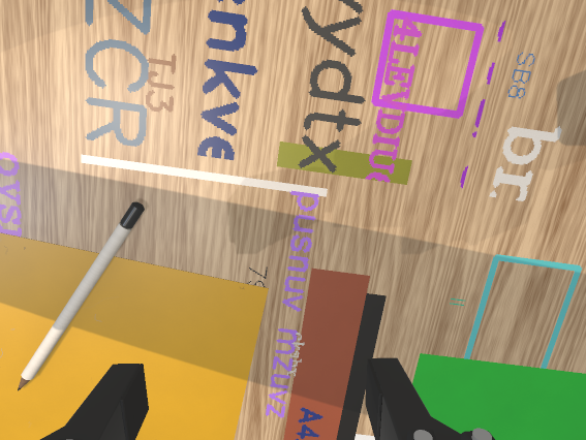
Depth estimate for the pen at (82, 291), please. (Unit: cm) Format: JSON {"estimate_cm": 22.9}
Does the point at (68, 126) appear deeper in the image than the point at (180, 422)? Format: JSON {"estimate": false}
From this vantage point, how far off is the point at (12, 316) (cm)? Format: JSON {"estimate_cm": 24.1}
is the point at (190, 379) more distant from the lens than the point at (255, 32)
Format: JSON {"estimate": true}
How far is the pen at (82, 291) from the point at (255, 32) (cm)? Format: JSON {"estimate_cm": 16.8}
Compute the norm of the vector from the point at (12, 316) to the point at (240, 217). (Unit: cm) Format: JSON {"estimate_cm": 14.9}
Please tell me the depth of the point at (240, 217) as seen from the camera. (Unit: cm) Format: JSON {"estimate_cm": 22.6}
